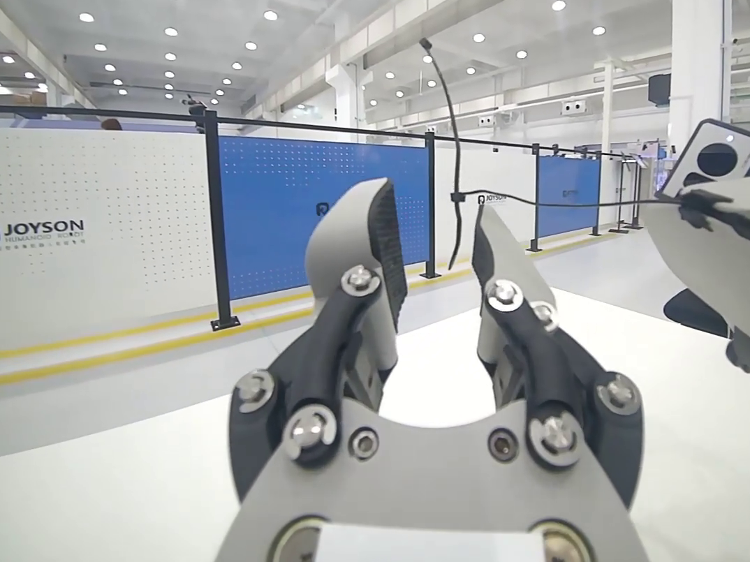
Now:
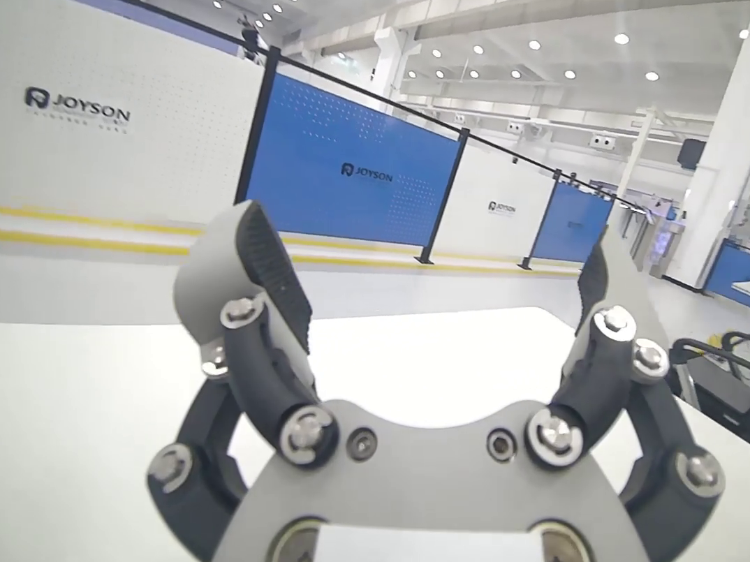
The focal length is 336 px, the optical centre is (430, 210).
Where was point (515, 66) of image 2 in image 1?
[468, 63]
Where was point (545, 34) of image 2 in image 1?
[485, 24]
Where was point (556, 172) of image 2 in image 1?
[533, 147]
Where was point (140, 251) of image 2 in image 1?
[135, 355]
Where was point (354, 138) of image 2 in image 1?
[321, 176]
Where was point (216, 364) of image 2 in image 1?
moved
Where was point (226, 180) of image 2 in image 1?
[201, 258]
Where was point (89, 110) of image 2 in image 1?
[41, 231]
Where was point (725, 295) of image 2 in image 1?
hidden
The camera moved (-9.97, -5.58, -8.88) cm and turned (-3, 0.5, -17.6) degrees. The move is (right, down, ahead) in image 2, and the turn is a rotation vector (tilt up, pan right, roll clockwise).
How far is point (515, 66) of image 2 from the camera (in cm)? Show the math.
Same point in image 1: (468, 63)
Lens distortion: small
Without the rotation = (468, 63) rotated by (3, -0.5, 17.6) degrees = (512, 61)
Disparity in y = 61 - 66 = -5 px, too small to triangulate
Depth by eye: about 585.8 cm
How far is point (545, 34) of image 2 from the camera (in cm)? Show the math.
Same point in image 1: (485, 24)
Lens distortion: small
Without the rotation = (485, 24) rotated by (3, -0.5, 17.6) degrees = (541, 27)
Disparity in y = 27 - 34 = -7 px, too small to triangulate
Depth by eye: about 547.8 cm
